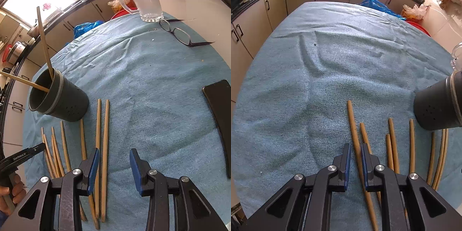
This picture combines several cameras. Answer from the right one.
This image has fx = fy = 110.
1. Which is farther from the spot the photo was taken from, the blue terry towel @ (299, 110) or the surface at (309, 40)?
surface at (309, 40)
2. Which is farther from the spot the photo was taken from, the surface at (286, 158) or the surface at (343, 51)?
surface at (343, 51)
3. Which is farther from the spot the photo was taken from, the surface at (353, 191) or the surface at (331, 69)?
surface at (331, 69)
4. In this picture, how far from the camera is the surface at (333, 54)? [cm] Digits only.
15.2
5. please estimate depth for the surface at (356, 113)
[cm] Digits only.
13.8
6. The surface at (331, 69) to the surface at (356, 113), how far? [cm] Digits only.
7.4
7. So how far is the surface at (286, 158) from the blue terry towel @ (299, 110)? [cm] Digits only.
6.2
